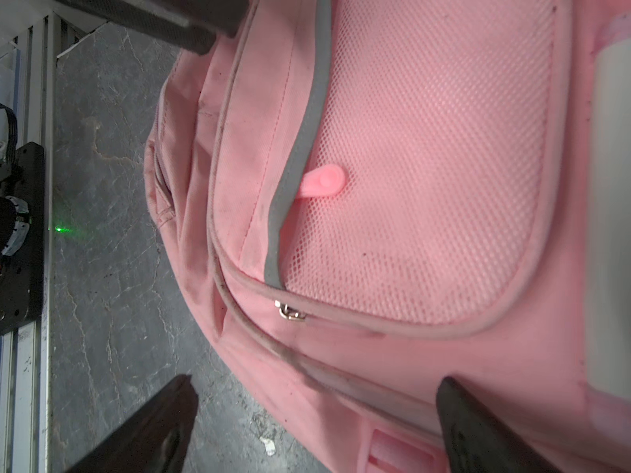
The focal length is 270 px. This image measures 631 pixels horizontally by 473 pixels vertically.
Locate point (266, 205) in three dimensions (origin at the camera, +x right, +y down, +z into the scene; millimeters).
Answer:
(-24, -14, 129)

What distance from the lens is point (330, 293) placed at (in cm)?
10.8

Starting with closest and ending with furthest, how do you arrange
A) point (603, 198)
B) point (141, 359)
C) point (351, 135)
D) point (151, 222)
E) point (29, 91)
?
point (603, 198) → point (351, 135) → point (141, 359) → point (151, 222) → point (29, 91)

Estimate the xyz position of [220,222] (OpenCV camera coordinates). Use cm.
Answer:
(-4.9, -0.7, 13.6)

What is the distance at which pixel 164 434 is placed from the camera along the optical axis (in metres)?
0.08

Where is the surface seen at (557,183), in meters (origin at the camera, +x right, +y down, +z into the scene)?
(0.075, -0.015, 0.082)

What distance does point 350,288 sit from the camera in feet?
0.34

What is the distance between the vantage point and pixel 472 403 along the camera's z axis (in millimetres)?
77

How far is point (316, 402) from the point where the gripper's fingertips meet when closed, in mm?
23

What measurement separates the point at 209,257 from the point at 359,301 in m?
0.08

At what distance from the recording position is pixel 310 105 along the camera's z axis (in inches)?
5.03

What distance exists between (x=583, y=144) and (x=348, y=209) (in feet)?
0.25

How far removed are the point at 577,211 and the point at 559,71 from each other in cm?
4.4

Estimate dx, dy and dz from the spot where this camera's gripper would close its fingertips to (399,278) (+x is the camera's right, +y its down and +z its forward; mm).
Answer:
(31, -36, 3)

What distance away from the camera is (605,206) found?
7.2cm

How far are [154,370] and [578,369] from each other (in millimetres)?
257

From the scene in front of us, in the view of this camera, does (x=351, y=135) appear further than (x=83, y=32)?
No

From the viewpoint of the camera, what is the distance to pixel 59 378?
0.24 meters

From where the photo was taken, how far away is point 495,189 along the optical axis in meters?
0.09

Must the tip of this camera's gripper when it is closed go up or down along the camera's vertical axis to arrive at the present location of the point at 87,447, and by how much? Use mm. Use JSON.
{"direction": "down", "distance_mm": 110}

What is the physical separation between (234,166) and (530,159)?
0.409ft

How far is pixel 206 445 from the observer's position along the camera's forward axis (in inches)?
7.49

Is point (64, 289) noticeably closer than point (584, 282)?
No

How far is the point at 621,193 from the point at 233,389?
220 millimetres

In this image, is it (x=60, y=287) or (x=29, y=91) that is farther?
(x=29, y=91)

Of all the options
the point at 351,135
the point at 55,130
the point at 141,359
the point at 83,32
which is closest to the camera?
the point at 351,135

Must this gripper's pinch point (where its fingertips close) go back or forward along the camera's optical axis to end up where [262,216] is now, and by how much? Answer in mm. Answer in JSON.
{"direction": "forward", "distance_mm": 35}
